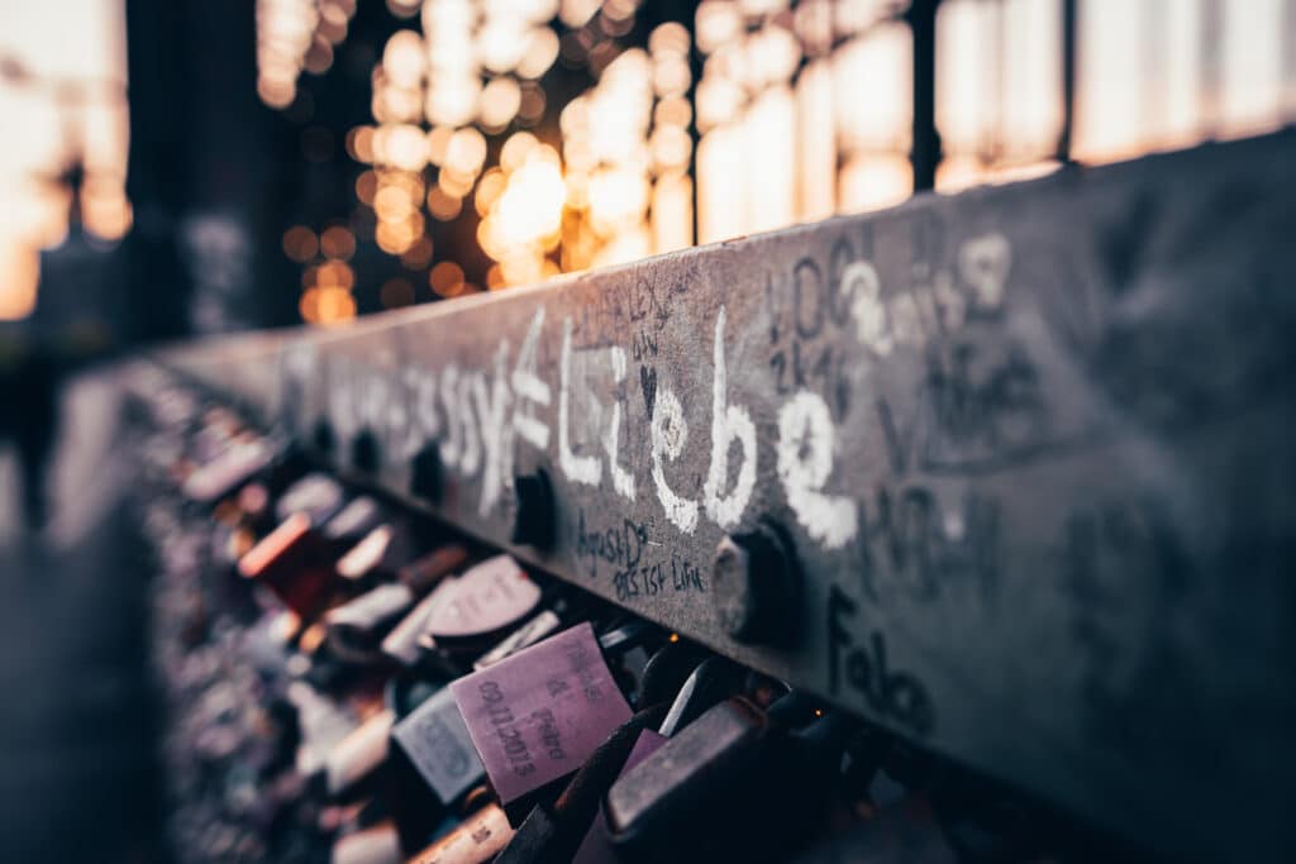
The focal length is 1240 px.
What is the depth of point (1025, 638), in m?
0.227
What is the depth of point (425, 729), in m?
0.419
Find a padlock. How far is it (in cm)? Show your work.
Position in the image: (541, 714)
Edges: (491, 784), (598, 641)
Span in the image = √((598 − 491)² + (784 − 641)²) = 179 px
Actual span ≈ 5.1 cm
Depth = focal length × actual span / span in the image = 1240 × 5.1 / 179 = 35.3 cm
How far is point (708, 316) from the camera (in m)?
0.309
